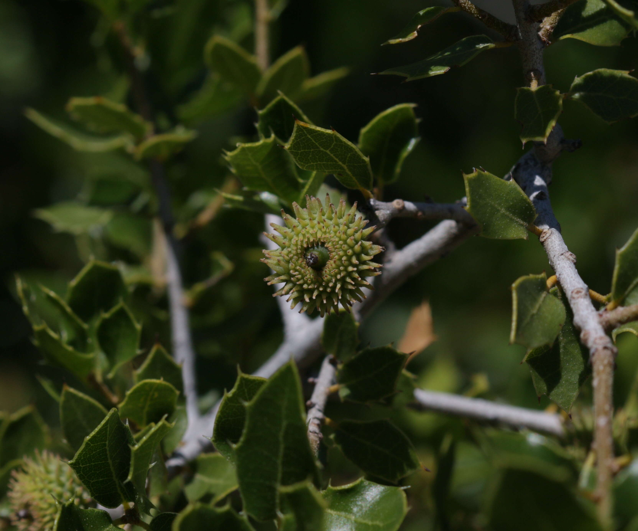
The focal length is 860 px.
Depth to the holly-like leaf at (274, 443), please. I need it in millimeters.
about 132 millimeters
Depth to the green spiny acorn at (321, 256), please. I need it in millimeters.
about 154 millimeters
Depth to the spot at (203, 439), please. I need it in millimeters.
about 185 millimeters
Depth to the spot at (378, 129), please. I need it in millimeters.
about 174 millimeters
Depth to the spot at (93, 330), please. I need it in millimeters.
about 197 millimeters
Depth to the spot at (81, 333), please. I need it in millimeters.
about 198 millimeters
